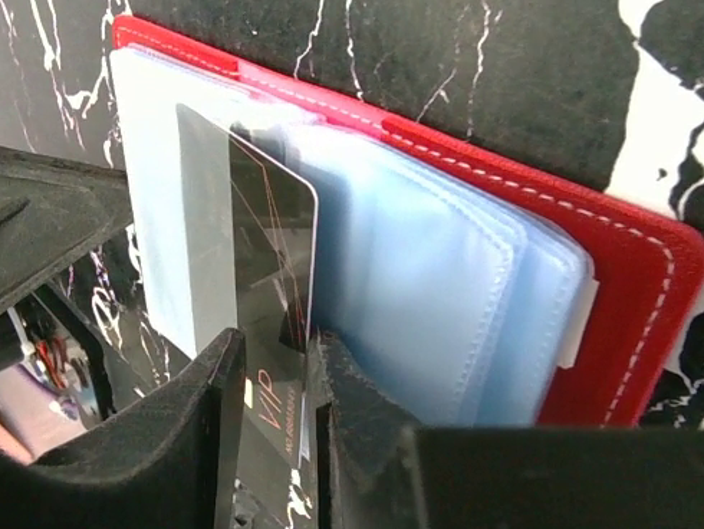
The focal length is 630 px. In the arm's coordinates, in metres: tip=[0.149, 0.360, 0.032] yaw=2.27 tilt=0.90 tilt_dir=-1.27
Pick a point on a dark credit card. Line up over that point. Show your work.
Dark credit card: at (275, 239)
Where the gripper would land: (274, 340)
Gap right in the image ≈ 0.001 m
Gap up in the image ≈ 0.028 m
Image right, in the arm's axes = (cos(yaw), sin(yaw)) = (cos(2.27), sin(2.27)) = (-0.644, 0.765)
Image up, in the arm's axes = (-sin(yaw), cos(yaw)) = (-0.765, -0.644)
Move = gap right * image right + gap up * image up = 0.001 * (-0.644, 0.765) + 0.028 * (-0.765, -0.644) = (-0.022, -0.017) m
Target = tip + move = (0.149, 0.360) + (-0.022, -0.017) = (0.127, 0.343) m
Distance to move = sqrt((-0.022)^2 + (-0.017)^2) = 0.028 m
Already lined up (within 0.02 m)? 0.028 >= 0.02, so no
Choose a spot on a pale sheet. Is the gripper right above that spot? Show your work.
Pale sheet: at (163, 203)
Where the gripper would land: (274, 340)
Gap right in the image ≈ -0.045 m
Gap up in the image ≈ 0.020 m
Image right, in the arm's axes = (cos(yaw), sin(yaw)) = (cos(2.27), sin(2.27)) = (-0.644, 0.765)
Image up, in the arm's axes = (-sin(yaw), cos(yaw)) = (-0.765, -0.644)
Move = gap right * image right + gap up * image up = -0.045 * (-0.644, 0.765) + 0.020 * (-0.765, -0.644) = (0.014, -0.047) m
Target = tip + move = (0.149, 0.360) + (0.014, -0.047) = (0.163, 0.313) m
Distance to move = sqrt(0.014^2 + (-0.047)^2) = 0.049 m
Lined up (within 0.02 m)? 0.049 >= 0.02, so no
